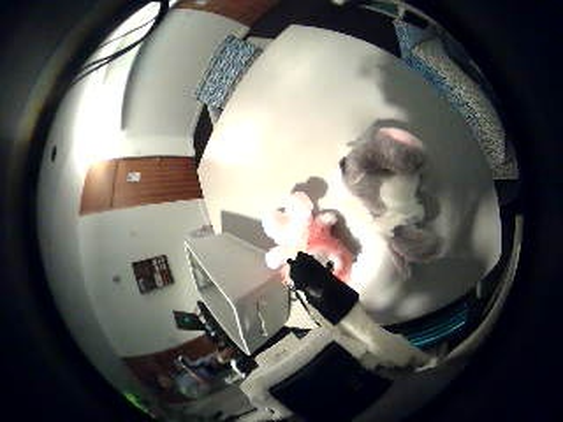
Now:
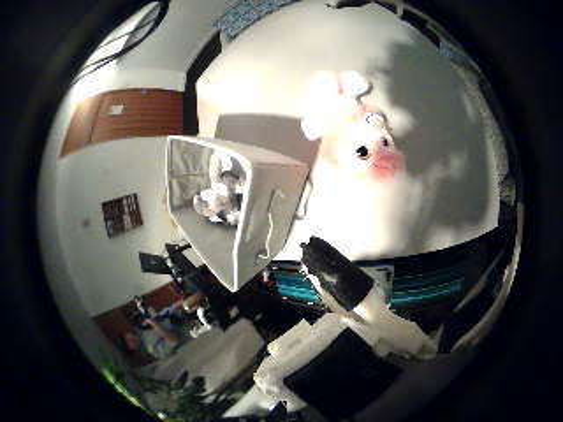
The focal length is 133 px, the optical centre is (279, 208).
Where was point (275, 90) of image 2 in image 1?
[254, 197]
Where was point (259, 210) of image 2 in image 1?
[250, 315]
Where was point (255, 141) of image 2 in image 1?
[251, 240]
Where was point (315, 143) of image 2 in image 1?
hidden
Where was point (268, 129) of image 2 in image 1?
[257, 231]
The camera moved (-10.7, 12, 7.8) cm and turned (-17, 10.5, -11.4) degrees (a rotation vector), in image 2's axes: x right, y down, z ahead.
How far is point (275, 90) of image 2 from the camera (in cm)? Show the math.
In image 1: (254, 197)
Lens distortion: too large to triangulate
Depth ≈ 24.4 cm
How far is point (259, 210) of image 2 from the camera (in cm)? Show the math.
In image 1: (250, 315)
Lens distortion: too large to triangulate
Depth ≈ 16.6 cm
